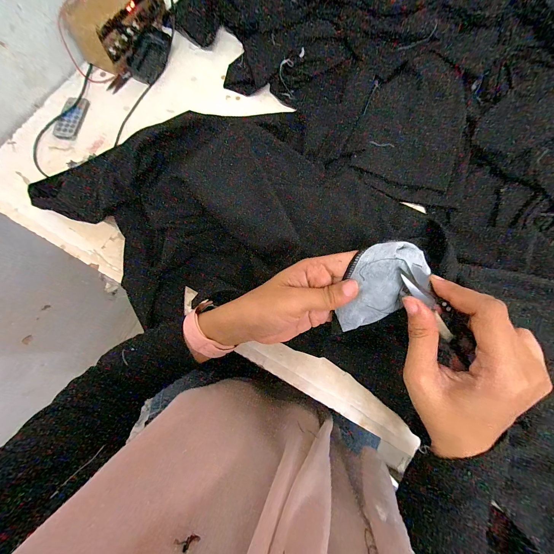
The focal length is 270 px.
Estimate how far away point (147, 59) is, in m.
0.476
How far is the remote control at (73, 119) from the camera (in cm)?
46.4
